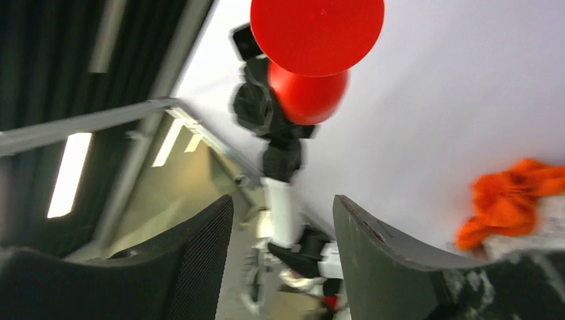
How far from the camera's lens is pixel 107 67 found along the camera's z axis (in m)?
2.103

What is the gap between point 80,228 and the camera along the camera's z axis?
3329 mm

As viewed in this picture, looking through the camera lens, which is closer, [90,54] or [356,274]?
[356,274]

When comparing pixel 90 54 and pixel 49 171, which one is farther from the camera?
pixel 49 171

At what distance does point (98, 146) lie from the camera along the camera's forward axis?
2631 mm

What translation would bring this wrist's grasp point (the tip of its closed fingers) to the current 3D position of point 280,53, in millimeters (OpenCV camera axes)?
(-2, -79, 10)

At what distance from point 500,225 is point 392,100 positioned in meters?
0.369

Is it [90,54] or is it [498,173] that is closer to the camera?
[498,173]

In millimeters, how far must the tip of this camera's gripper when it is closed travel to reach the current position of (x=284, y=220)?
410

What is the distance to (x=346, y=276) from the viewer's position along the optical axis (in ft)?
0.380

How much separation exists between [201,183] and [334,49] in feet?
10.267

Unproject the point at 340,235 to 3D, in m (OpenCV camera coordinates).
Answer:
(0.025, 0.032, 0.129)

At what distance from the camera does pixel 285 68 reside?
160 mm

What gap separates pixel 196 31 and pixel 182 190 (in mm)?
1700

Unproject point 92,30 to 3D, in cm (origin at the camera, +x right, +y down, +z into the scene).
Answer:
(-122.7, -84.8, 181.6)

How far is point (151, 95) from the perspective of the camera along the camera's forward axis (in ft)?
9.007

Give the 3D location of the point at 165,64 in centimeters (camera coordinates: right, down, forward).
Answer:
(-109.2, -90.2, 261.3)

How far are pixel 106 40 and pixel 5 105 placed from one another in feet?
2.312

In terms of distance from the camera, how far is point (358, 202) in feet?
2.781

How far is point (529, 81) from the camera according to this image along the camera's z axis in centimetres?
60.6

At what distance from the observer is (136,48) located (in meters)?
2.201

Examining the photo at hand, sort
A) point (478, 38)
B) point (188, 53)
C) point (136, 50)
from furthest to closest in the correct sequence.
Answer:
point (188, 53) → point (136, 50) → point (478, 38)

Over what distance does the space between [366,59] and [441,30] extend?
169 mm

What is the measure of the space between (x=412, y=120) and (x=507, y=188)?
25.5cm

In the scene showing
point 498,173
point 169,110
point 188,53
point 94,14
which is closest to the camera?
point 498,173

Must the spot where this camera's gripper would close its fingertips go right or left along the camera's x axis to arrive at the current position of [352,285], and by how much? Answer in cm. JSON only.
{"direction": "right", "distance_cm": 2.6}

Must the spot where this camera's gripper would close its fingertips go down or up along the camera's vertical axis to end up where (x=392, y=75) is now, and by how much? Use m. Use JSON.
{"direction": "up", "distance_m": 0.233}
